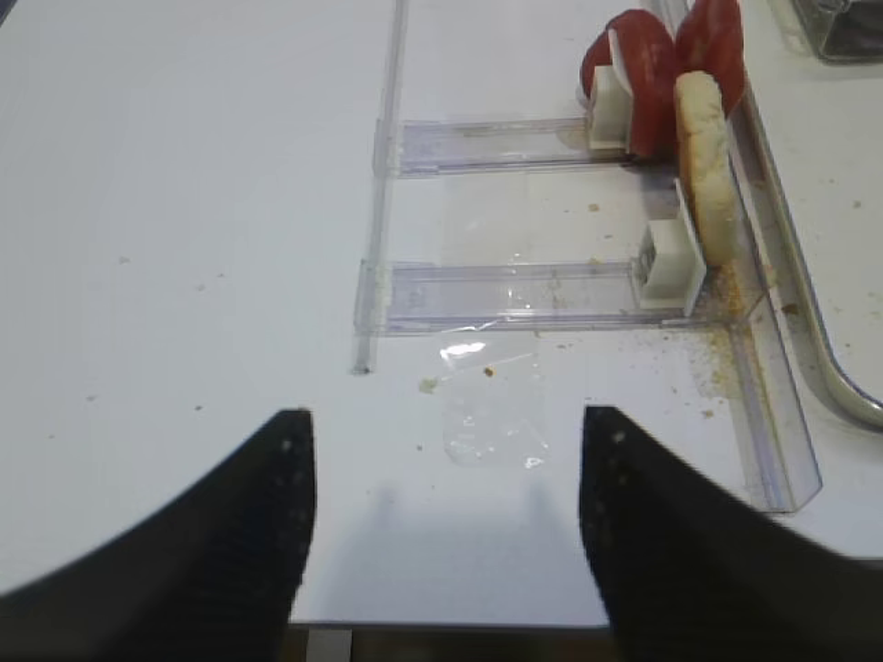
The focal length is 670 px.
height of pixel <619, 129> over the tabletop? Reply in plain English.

Measured up from the tabletop, pixel <619, 129> is at 1.7 centimeters.

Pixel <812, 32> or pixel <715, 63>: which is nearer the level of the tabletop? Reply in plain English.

The one that's lower is pixel <812, 32>.

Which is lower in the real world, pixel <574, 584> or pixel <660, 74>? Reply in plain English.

Of pixel <574, 584> and pixel <660, 74>, pixel <574, 584> is lower.

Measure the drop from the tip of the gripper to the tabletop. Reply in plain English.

The tool tip's height over the tabletop is 15.7 centimeters.

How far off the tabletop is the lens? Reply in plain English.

The lens's height over the tabletop is 27.3 centimeters.

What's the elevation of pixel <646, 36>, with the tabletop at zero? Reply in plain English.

Measured up from the tabletop, pixel <646, 36> is at 5.5 centimeters.

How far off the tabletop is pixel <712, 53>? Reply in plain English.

Relative to the tabletop, the height of pixel <712, 53> is 5.1 centimeters.

